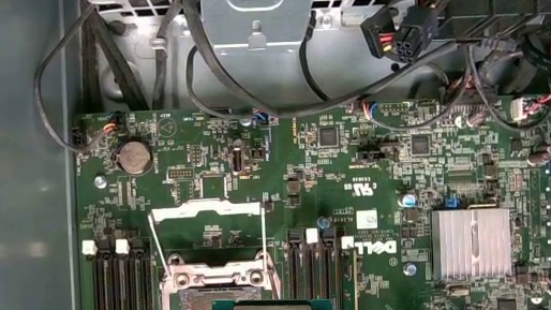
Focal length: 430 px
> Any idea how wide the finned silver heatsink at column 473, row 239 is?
Something like 1.8 in.
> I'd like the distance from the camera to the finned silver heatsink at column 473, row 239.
The camera is 10.2 in from the finned silver heatsink at column 473, row 239.
